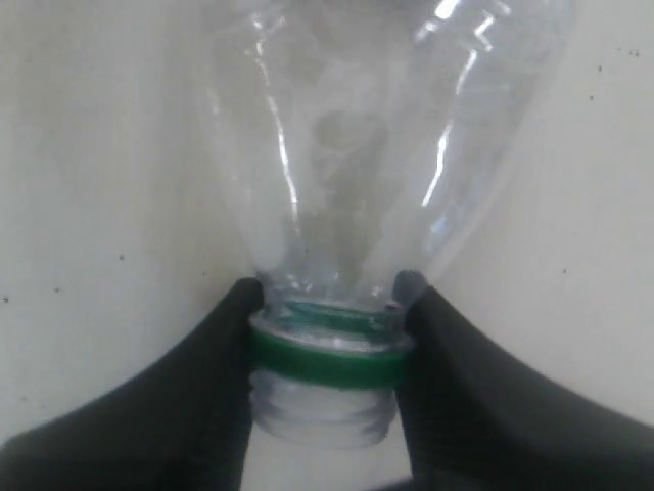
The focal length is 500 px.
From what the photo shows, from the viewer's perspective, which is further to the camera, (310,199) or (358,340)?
(310,199)

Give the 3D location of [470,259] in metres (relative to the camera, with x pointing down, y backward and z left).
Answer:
(0.010, -0.135, -0.039)

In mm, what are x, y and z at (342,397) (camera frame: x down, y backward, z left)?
(36, -103, -4)

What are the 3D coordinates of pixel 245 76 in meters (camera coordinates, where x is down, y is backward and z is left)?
(-0.038, -0.130, 0.021)

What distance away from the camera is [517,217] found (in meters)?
0.13

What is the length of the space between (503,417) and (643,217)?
9.7cm

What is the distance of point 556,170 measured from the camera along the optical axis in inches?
5.30

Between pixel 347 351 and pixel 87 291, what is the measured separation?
73 millimetres

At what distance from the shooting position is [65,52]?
12.7 centimetres

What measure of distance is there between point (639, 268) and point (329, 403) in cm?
9.3

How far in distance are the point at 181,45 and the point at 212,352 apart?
81 millimetres

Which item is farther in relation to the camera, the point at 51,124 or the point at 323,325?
the point at 51,124

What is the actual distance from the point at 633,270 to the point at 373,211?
7.2 centimetres

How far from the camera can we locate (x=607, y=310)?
137 millimetres

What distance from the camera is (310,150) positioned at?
13.1cm

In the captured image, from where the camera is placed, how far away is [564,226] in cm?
13.5

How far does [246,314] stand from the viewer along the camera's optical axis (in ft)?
0.35

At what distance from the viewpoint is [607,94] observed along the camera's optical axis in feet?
0.44

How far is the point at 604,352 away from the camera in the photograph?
0.14m

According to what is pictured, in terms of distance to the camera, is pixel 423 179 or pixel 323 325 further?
pixel 423 179

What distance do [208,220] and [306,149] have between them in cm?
3.1
